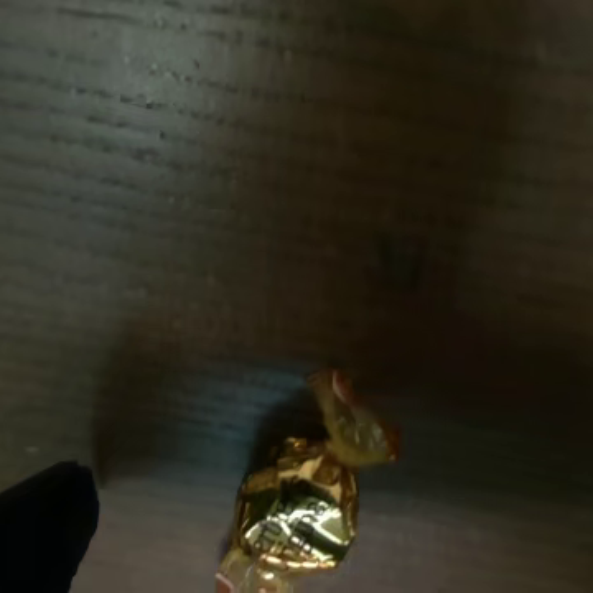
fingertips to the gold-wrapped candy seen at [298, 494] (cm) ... 1.3
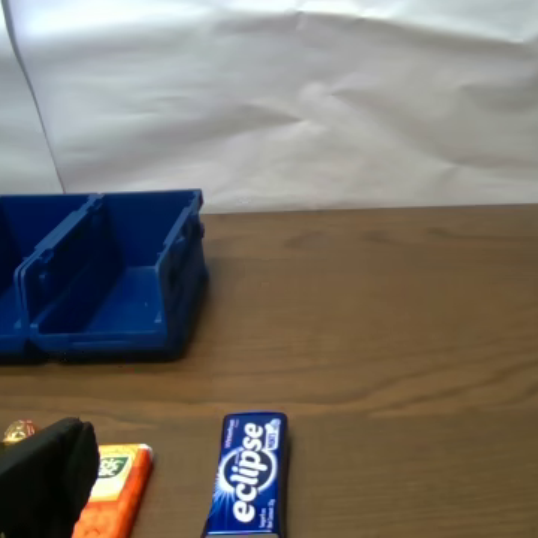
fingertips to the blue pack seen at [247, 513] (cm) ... 17.5
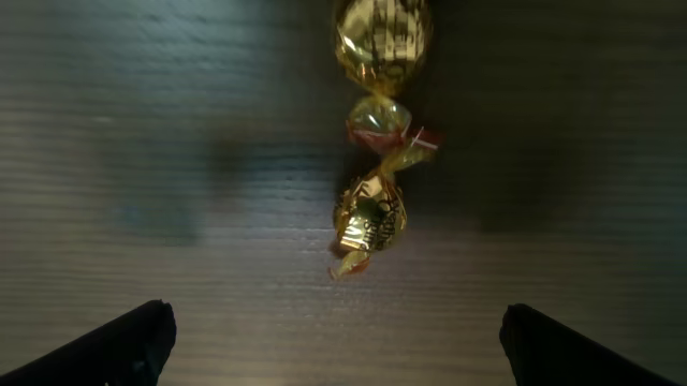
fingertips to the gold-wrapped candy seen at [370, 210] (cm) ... 2.8
